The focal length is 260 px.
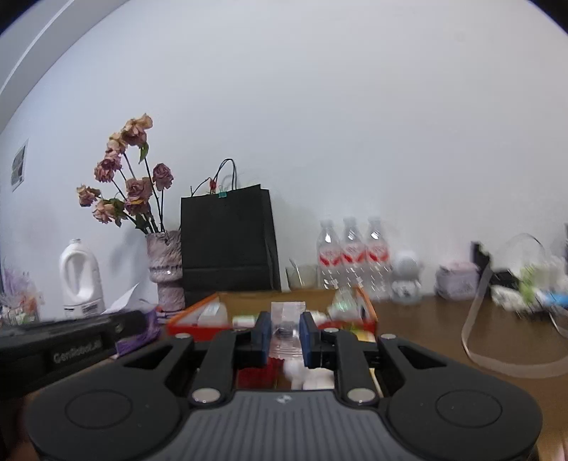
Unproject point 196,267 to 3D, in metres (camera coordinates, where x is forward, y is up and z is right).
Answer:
(0.687, -0.031, -0.242)

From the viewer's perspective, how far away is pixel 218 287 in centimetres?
67.7

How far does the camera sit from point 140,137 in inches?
20.44

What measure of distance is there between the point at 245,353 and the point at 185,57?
3.632 ft

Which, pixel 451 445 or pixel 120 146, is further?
pixel 120 146

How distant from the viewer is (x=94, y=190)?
67.7 centimetres

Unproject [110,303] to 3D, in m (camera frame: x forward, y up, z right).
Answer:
(0.952, -0.208, -0.760)

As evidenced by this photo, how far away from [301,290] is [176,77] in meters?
0.900

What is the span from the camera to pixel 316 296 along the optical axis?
57.5cm

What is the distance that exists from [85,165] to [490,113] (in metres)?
1.616

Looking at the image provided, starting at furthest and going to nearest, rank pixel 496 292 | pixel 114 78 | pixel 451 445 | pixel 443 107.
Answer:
pixel 114 78 > pixel 443 107 > pixel 496 292 > pixel 451 445

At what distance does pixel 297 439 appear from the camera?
43 mm

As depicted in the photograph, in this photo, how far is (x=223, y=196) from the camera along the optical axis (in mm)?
671

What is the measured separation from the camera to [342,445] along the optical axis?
0.133 feet

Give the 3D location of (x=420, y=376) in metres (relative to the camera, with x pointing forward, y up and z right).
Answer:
(0.059, -0.033, 0.037)

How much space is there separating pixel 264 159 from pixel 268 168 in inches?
1.24

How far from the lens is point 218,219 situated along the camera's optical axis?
672 mm

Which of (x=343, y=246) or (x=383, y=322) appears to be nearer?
(x=383, y=322)

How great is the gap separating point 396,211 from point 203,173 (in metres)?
0.591

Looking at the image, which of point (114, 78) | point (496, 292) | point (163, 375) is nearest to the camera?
point (163, 375)

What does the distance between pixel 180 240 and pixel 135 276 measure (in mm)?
371

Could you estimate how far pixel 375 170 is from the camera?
26.31 inches

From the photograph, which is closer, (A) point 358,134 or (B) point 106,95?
(A) point 358,134
